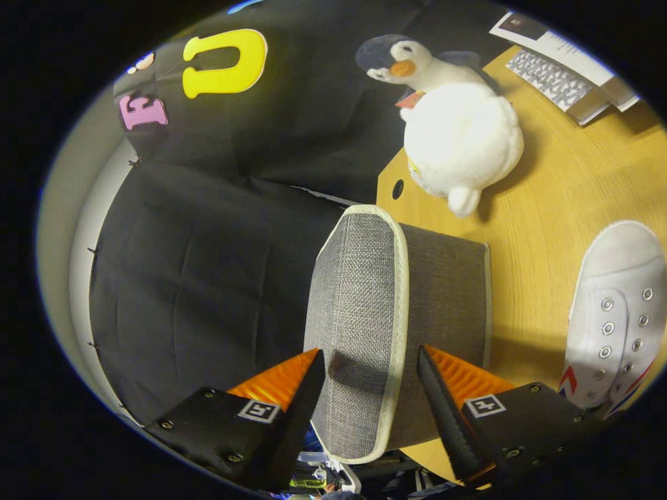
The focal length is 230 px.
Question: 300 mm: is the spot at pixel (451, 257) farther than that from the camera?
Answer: no

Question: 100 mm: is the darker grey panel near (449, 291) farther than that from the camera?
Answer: yes

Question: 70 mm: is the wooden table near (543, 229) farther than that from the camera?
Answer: yes

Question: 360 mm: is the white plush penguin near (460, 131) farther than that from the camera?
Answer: no

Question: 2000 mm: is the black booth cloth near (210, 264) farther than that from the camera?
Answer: no

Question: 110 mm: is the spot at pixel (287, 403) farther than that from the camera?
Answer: no

